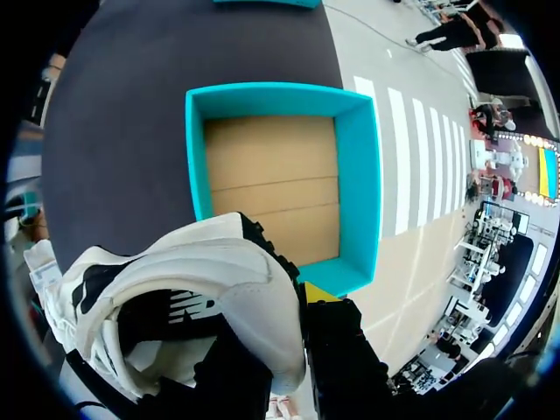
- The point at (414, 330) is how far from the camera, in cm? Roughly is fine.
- 244 cm
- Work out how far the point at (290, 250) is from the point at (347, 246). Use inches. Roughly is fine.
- 5 in
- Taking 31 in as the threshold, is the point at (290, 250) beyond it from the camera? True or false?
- false
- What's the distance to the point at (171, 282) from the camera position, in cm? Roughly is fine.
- 7 cm
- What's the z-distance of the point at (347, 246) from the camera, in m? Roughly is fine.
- 0.43 m
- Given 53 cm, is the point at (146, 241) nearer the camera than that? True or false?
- true
